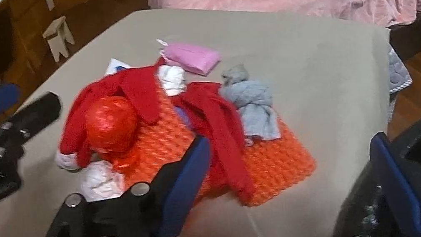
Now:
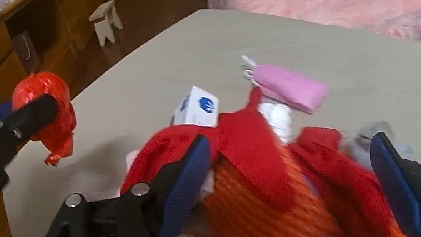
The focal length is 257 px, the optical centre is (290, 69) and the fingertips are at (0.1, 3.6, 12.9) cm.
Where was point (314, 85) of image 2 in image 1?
[208, 53]
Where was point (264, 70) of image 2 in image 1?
[172, 48]
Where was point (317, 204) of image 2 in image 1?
[178, 121]
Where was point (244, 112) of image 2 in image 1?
[143, 68]
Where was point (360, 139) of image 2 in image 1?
[224, 79]
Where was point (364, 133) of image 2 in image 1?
[225, 74]
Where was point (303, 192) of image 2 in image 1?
[167, 111]
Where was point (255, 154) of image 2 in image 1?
[139, 87]
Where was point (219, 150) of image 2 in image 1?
[118, 87]
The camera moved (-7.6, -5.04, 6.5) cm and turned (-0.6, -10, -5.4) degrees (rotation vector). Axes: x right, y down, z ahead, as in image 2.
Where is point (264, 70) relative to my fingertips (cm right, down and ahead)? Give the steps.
Match in image 1: (172, 48)
Lens distortion: too large to triangulate
Depth by eye ≈ 30.6 cm
Right of the camera = (x - centre x) · depth / focal length = (264 - 290) · 30.6 / 257 = -3.1 cm
Down from the camera = (y - centre y) · depth / focal length = (70 - 69) · 30.6 / 257 = 0.1 cm
Offset = (right, down, depth) - fingertips = (-3.1, 0.1, 30.6) - (0.1, 3.6, 12.9) = (-3.2, -3.5, 17.7) cm
If I closed now, would that point be between the fingertips? no
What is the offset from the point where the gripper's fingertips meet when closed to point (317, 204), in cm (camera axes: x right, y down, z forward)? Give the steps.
Match in image 1: (178, 121)
Lens distortion: too large to triangulate
Depth by eye ≈ 14.0 cm
Right of the camera ≈ 1.7 cm
Down from the camera ≈ 8.2 cm
Offset = (right, down, depth) - fingertips = (1.7, 8.2, 14.0) - (0.1, 3.6, 12.9) = (1.6, 4.6, 1.1) cm
If I closed now, would that point be between the fingertips? no
